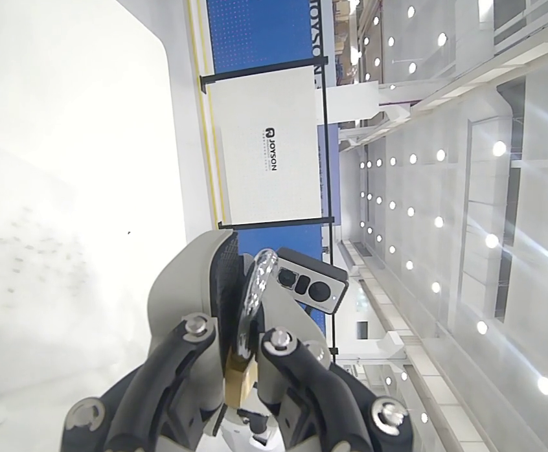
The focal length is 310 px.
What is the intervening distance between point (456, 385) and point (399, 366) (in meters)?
1.009

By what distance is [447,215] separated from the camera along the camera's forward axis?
583.3 centimetres

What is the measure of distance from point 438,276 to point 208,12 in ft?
18.683

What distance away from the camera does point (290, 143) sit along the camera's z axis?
3.046 meters

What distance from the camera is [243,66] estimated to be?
293.6cm

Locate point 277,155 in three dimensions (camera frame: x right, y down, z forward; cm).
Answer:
(3.0, -66.7, 307.8)

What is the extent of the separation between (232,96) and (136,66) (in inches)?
106.43

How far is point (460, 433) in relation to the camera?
5097 millimetres

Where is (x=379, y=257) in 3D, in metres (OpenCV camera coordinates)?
(2.537, 0.767, 7.672)

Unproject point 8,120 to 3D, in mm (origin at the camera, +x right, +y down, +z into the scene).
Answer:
(-225, -91, 247)

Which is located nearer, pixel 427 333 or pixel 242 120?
pixel 242 120

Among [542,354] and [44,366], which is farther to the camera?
[542,354]

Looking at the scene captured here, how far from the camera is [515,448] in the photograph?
4478 mm

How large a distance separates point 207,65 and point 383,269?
6.036 m

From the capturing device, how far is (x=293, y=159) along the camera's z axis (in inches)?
120.93

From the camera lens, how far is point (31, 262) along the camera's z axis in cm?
25.5

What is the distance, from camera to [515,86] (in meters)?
4.496

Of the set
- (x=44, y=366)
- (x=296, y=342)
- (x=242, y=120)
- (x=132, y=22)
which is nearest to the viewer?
(x=296, y=342)

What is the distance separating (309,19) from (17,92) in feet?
10.109

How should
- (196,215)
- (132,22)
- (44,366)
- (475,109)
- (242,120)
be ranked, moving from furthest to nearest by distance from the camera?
1. (475,109)
2. (242,120)
3. (196,215)
4. (132,22)
5. (44,366)

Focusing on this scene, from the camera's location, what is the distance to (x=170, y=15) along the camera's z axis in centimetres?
230.8

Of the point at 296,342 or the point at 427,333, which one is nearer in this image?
the point at 296,342

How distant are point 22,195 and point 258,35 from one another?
3.087 m
